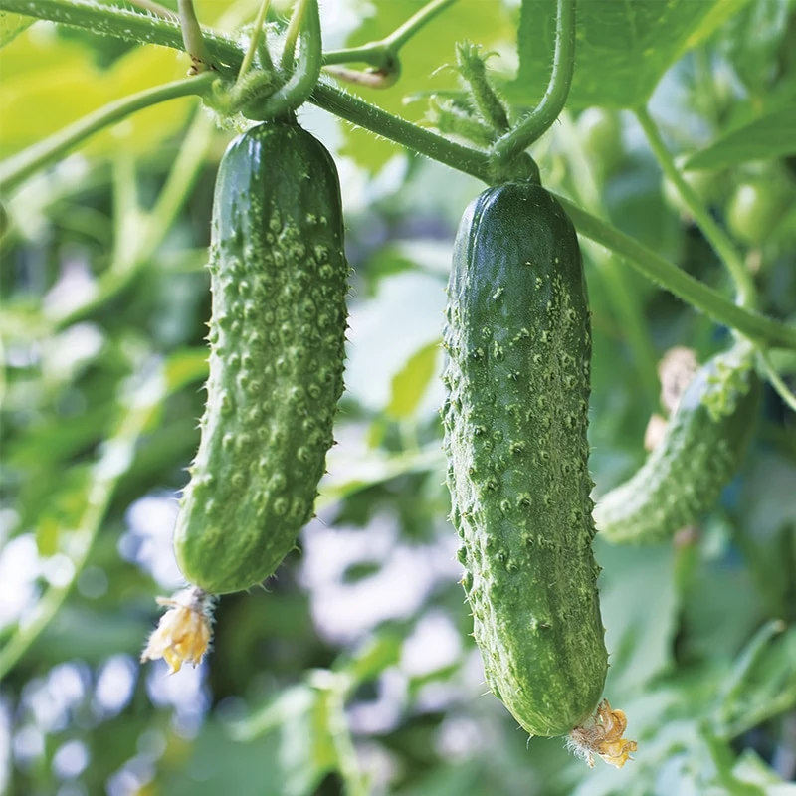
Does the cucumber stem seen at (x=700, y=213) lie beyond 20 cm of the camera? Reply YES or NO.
YES
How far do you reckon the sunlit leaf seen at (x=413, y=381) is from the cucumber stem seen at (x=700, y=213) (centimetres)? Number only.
16.8
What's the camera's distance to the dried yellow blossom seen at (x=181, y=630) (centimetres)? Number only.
29.6
